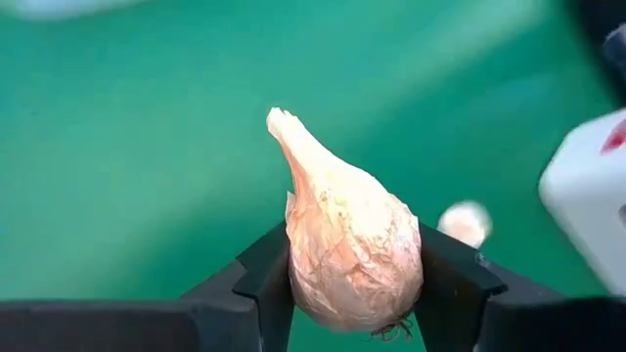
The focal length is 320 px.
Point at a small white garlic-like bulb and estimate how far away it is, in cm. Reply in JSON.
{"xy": [464, 220], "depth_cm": 25.7}
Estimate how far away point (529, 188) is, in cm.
31.7
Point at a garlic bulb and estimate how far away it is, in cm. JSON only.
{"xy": [353, 230], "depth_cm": 7.5}
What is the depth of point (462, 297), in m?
0.064
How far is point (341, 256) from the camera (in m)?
0.074
